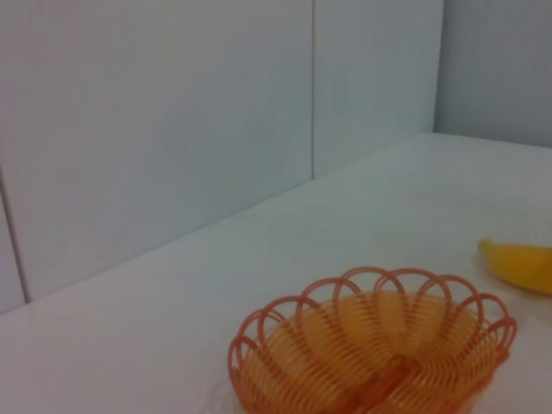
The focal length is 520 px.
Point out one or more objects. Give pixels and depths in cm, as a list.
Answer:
- banana (523, 262): 41.2 cm

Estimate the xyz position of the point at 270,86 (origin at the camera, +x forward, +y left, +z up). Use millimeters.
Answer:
(578, 0, 135)

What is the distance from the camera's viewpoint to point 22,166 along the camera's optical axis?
0.39 meters

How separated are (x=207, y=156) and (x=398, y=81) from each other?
40.1cm

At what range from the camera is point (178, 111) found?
487 mm

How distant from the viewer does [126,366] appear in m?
0.35

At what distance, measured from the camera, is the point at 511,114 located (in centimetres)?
85.0

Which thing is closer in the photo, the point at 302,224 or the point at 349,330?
the point at 349,330

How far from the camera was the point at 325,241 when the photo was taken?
20.35 inches

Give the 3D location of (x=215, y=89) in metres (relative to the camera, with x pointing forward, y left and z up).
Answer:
(0.515, 0.054, 0.118)

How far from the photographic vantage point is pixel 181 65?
0.48 m

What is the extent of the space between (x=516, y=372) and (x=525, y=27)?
644 millimetres

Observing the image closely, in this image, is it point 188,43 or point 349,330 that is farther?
point 188,43

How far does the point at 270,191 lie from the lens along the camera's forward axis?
2.049 ft

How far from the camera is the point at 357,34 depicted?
68.7 cm

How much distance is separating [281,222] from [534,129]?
50.5cm

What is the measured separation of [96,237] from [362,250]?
0.24m

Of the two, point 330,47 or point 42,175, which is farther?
point 330,47
